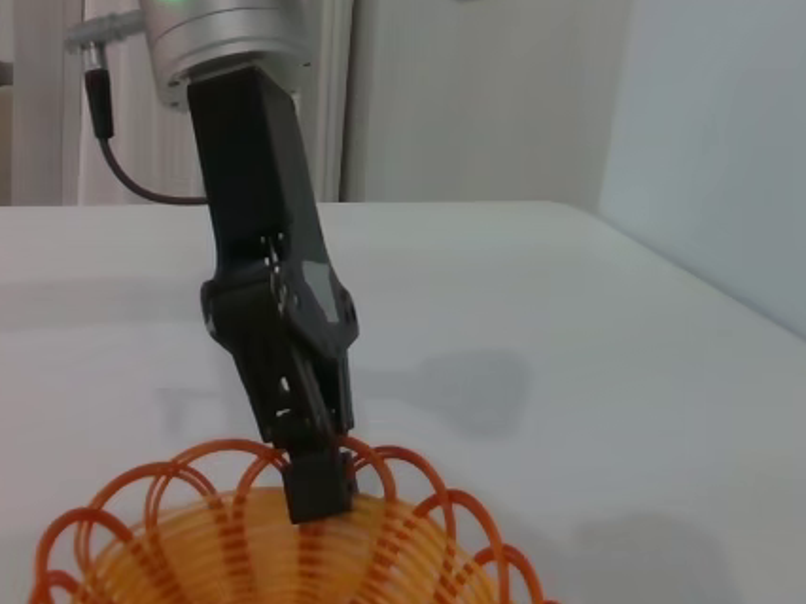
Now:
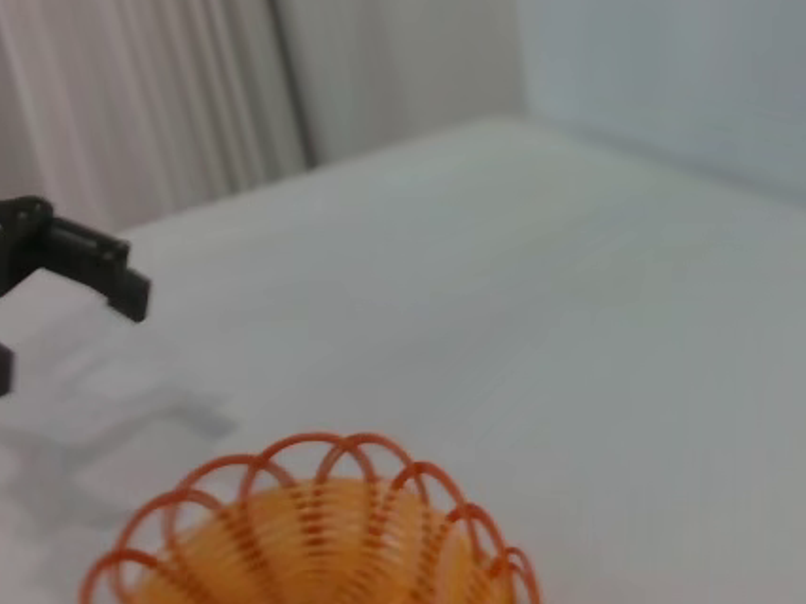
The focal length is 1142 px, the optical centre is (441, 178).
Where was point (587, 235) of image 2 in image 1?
[646, 328]
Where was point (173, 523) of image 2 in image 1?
[158, 498]
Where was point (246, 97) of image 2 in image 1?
[301, 116]
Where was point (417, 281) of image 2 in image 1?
[458, 325]
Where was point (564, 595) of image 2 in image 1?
out of view
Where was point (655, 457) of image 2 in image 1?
[698, 578]
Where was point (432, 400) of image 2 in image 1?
[456, 450]
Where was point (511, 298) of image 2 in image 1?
[557, 368]
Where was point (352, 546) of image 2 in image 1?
[350, 579]
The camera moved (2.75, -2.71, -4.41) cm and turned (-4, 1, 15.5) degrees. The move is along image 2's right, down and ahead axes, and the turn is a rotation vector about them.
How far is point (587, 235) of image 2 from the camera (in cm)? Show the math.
Match in image 1: (646, 328)
Lens distortion: small
With the camera's turn undone = (646, 328) rotated by (4, -1, -15.5) degrees = (646, 191)
Parallax in x = 646 - 587 = 59 px
Pixels from centre = 646 - 441 = 205 px
Depth = (focal length * move right - pixels from centre * move ahead) / parallax = (1142 * 2.75 - 205 * (-4.41)) / 59 = (3140.5 - (-904.05)) / 59 = 4044.55 / 59 = 68.6 cm
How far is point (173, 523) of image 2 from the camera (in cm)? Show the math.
Match in image 1: (158, 498)
Lens distortion: small
With the camera's turn undone = (158, 498) rotated by (4, -1, -15.5) degrees = (227, 481)
Parallax in x = 227 - 173 = 54 px
Pixels from centre = 227 - 441 = -214 px
Depth = (focal length * move right - pixels from centre * move ahead) / parallax = (1142 * 2.75 - (-214) * (-4.41)) / 54 = (3140.5 - 943.74) / 54 = 2196.76 / 54 = 40.7 cm
